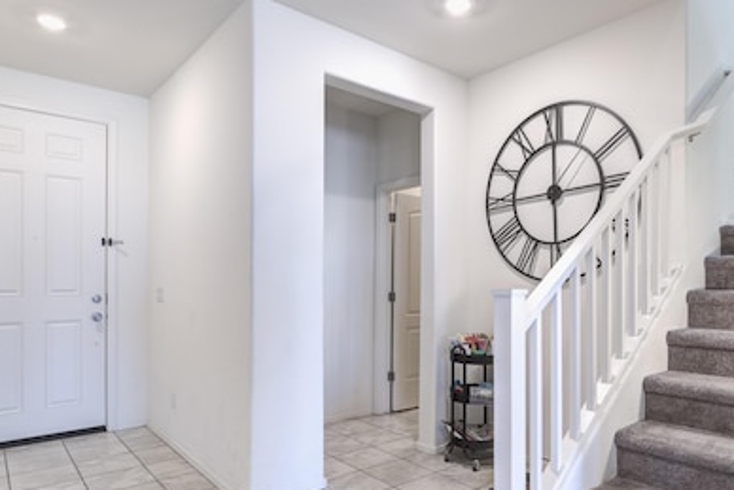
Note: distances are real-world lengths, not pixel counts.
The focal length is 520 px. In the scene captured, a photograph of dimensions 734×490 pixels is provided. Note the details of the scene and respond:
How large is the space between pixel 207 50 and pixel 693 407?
321cm

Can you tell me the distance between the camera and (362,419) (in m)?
4.31

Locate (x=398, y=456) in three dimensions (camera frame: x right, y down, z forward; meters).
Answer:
(0.21, 1.39, 3.31)

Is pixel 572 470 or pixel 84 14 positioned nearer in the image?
pixel 572 470

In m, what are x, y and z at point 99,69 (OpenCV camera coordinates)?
(-1.78, -1.17, 3.85)

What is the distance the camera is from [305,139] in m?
2.92

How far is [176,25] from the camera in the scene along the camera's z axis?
3188mm

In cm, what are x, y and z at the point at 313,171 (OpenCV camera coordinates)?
(-28, -39, 294)

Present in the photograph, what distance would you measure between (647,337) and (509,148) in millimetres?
1631

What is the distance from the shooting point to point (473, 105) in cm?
370

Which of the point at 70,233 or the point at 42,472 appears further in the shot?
the point at 70,233

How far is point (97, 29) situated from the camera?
3.26 m

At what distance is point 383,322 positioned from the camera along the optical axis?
4.51 metres

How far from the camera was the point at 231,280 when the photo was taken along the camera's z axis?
114 inches

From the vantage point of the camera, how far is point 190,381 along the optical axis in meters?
3.40

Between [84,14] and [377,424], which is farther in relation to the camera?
[377,424]

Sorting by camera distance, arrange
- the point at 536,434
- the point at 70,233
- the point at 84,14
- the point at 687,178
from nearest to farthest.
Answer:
the point at 536,434
the point at 687,178
the point at 84,14
the point at 70,233

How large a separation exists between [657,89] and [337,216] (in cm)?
259

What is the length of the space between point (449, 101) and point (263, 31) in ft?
4.49

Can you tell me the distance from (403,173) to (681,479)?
3.10 meters

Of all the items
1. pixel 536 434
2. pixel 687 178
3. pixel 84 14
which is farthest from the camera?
pixel 84 14

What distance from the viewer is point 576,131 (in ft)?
9.81

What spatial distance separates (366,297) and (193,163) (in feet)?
5.81
